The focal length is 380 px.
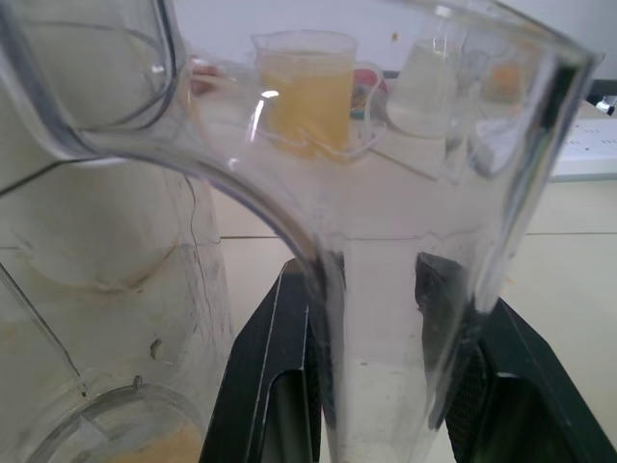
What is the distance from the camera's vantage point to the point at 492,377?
0.06 metres

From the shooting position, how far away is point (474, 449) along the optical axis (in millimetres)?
67

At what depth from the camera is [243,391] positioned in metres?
0.06

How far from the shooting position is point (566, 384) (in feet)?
0.21

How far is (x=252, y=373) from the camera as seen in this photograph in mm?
61

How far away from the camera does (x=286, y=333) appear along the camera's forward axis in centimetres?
6.6
